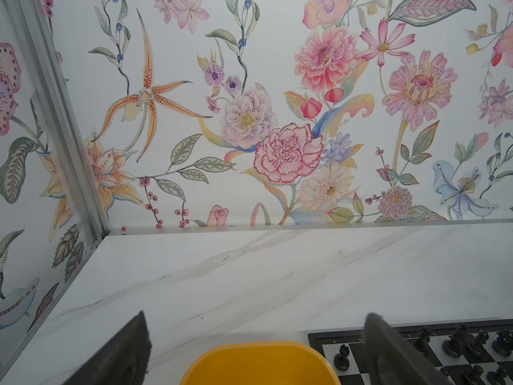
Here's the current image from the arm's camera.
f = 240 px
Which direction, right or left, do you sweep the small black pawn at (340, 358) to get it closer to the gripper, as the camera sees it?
left
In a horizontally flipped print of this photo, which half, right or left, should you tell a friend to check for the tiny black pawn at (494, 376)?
left
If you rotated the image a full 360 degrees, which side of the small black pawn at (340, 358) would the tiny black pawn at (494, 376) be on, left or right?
right
